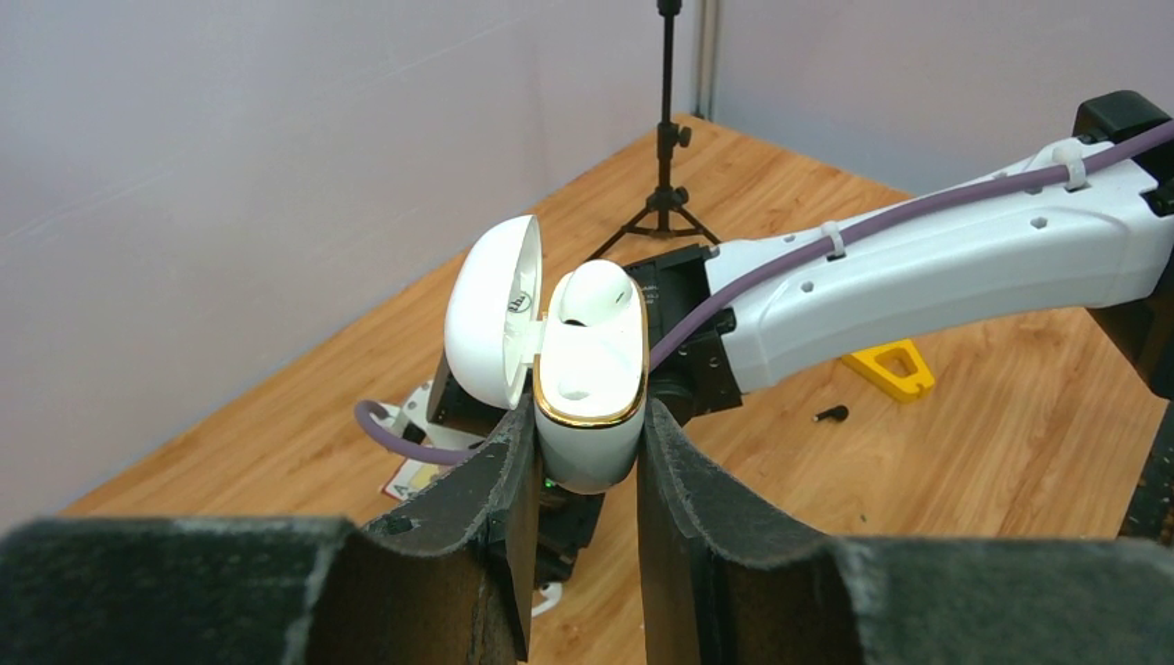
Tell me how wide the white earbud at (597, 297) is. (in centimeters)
1.4
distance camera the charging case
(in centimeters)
11.9
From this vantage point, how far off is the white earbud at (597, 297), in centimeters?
12.9
